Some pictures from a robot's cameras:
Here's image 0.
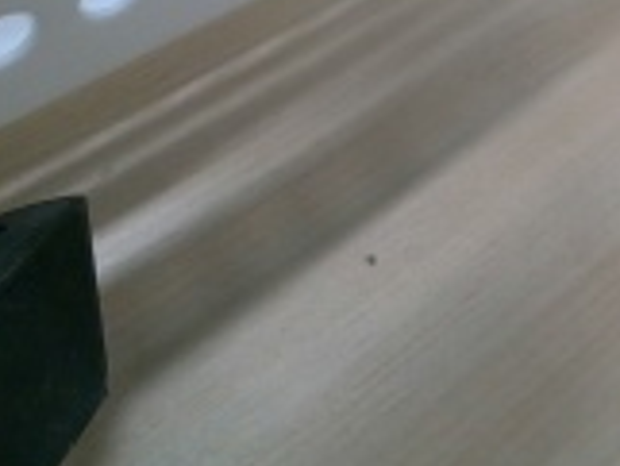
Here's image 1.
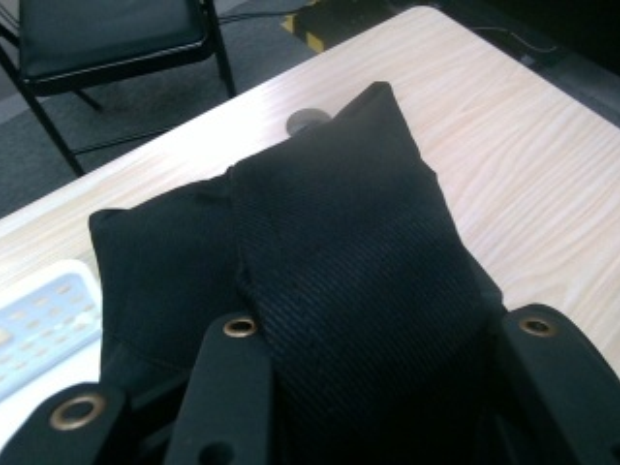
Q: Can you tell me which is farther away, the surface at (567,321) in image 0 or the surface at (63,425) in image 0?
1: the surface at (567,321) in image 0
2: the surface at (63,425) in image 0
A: 1: the surface at (567,321) in image 0
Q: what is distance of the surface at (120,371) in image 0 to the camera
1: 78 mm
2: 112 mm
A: 2: 112 mm
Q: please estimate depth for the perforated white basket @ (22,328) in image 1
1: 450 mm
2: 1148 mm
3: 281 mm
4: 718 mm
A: 3: 281 mm
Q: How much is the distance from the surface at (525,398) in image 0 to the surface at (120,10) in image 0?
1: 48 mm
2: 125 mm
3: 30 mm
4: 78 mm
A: 4: 78 mm
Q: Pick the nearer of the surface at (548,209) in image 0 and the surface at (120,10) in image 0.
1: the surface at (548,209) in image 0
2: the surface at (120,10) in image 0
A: 2: the surface at (120,10) in image 0
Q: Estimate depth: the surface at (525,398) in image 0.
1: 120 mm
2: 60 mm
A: 1: 120 mm
